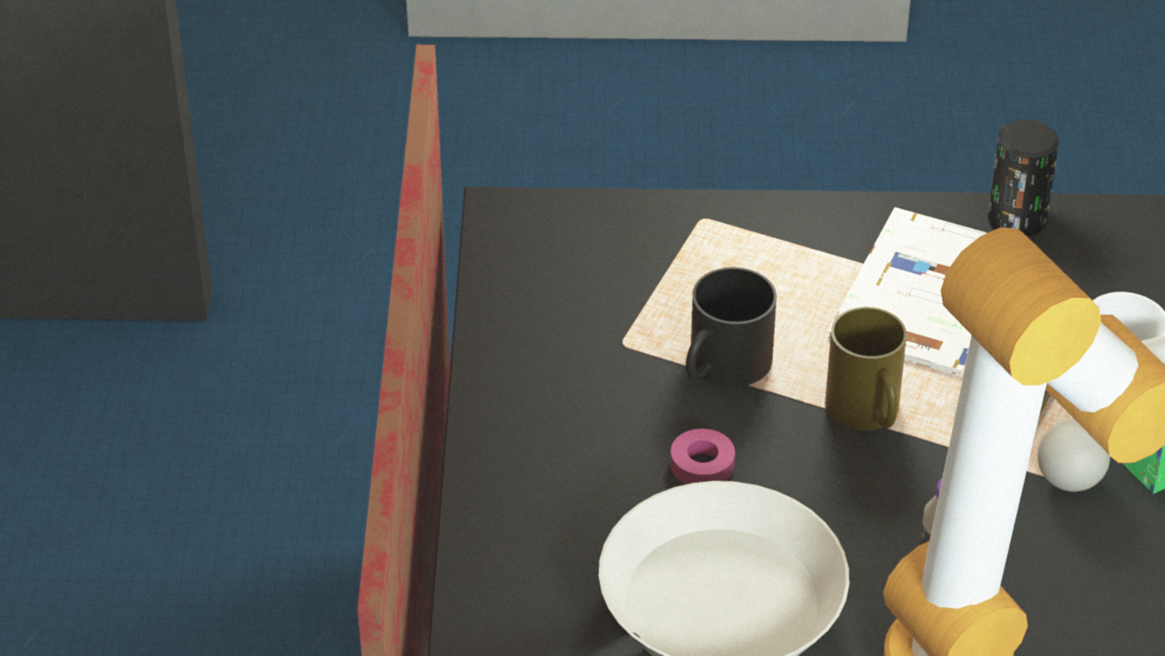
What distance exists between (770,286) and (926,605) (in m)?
0.476

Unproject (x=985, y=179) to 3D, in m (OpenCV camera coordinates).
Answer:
(0.602, -0.222, 4.047)

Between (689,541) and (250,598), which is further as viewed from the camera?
(250,598)

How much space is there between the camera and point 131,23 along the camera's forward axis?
346.4cm

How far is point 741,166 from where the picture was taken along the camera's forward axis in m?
4.070

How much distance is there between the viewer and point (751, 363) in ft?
9.279

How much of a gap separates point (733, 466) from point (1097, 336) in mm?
550

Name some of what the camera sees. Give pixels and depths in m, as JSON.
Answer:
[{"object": "ball", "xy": [1071, 457], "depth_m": 2.687}, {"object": "pan", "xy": [721, 574], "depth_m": 2.652}]

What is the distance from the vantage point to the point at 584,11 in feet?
13.974

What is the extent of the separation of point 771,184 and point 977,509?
5.611 feet

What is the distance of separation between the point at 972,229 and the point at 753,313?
0.990 feet

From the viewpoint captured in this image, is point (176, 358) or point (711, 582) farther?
point (176, 358)

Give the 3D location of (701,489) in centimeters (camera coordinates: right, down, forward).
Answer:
(11.7, 15.9, 268.4)

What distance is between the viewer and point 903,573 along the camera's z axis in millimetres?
2498

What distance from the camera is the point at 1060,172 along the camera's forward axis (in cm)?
405.8

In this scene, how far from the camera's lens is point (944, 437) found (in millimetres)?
2792

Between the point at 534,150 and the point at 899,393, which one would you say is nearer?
the point at 899,393

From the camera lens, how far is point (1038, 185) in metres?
2.966
